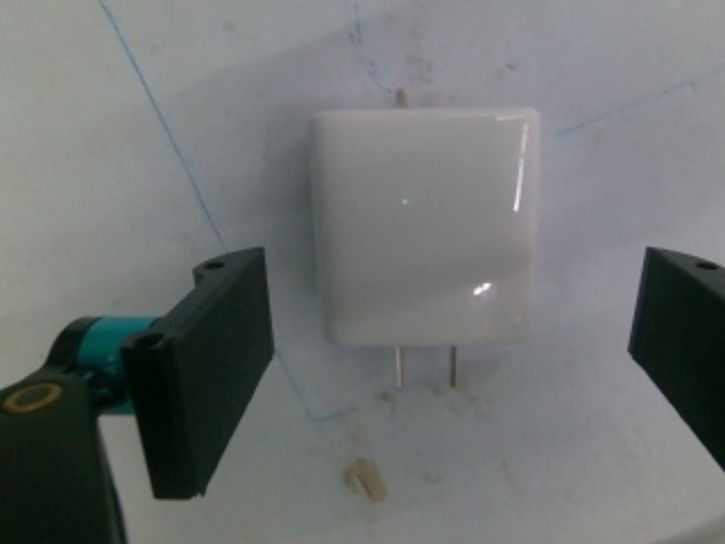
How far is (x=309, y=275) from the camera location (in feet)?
0.425

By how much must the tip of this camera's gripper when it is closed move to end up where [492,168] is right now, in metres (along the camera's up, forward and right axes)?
(0.030, -0.003, 0.009)

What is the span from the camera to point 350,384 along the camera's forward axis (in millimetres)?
136

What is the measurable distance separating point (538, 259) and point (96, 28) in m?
0.120

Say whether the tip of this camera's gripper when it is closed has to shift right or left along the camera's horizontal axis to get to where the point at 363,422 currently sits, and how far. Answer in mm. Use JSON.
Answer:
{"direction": "left", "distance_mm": 20}

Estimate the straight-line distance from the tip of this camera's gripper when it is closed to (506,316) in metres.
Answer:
0.016

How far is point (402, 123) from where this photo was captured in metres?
0.109

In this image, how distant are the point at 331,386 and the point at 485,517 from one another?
61 millimetres

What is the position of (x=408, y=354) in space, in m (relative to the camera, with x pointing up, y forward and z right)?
(-0.022, 0.131, 0.013)

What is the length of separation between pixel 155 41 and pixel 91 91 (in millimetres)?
21

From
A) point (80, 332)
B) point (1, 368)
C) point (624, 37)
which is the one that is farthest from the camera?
point (1, 368)

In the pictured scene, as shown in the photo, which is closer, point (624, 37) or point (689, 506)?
point (624, 37)

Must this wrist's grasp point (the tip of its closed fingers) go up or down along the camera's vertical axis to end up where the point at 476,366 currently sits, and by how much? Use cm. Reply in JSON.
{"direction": "down", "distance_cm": 1.9}

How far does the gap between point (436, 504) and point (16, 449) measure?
0.114m

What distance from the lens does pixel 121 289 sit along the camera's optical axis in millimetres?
138

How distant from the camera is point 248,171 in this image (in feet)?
0.409

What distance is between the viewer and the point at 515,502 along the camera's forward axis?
0.139 meters

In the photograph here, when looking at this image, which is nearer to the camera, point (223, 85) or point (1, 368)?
point (223, 85)

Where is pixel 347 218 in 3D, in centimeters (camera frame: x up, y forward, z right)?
(1.2, 11.4, -0.3)

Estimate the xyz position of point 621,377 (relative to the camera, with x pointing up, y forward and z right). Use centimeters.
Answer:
(-2.8, 12.5, 6.9)

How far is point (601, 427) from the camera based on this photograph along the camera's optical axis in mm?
130

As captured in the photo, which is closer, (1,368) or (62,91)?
(62,91)

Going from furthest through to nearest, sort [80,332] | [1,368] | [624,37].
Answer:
[1,368]
[624,37]
[80,332]

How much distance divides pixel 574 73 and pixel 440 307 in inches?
2.46

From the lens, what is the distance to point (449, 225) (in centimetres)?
11.2

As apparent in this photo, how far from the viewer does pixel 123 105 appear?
0.125 metres

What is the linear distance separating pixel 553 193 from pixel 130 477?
0.145 meters
